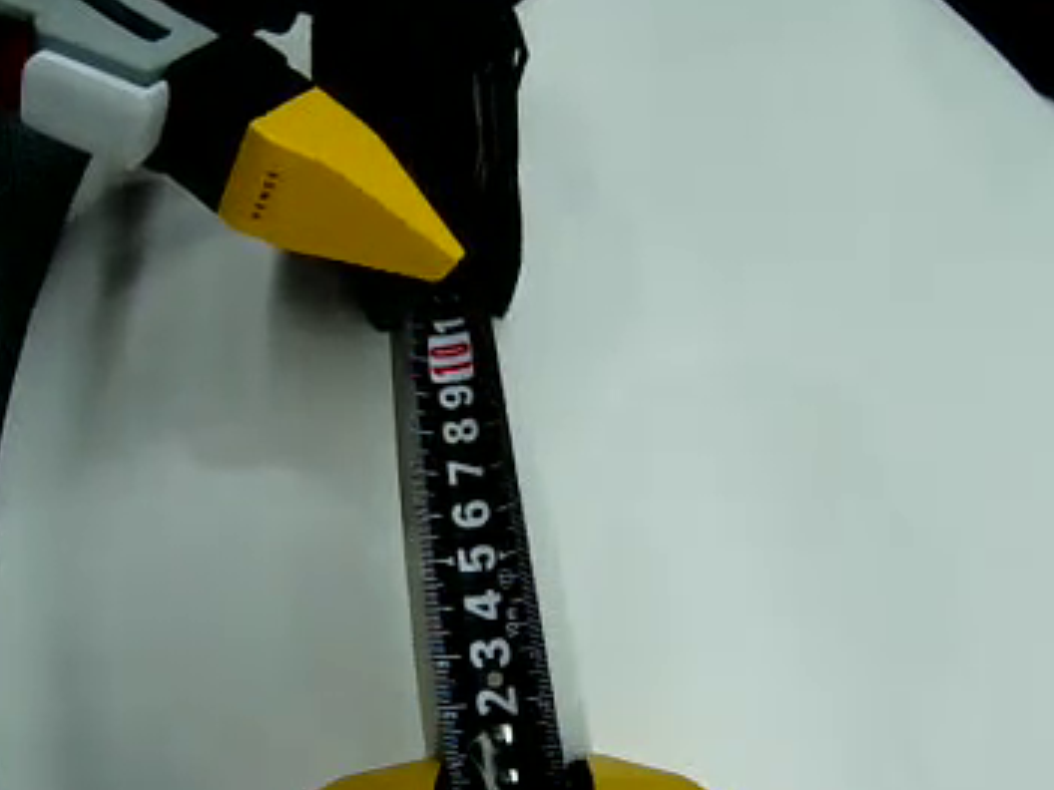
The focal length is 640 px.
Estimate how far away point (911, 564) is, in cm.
14.2
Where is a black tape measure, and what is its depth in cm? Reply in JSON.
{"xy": [501, 755], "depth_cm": 10.5}
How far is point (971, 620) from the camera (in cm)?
13.5
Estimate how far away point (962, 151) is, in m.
0.22
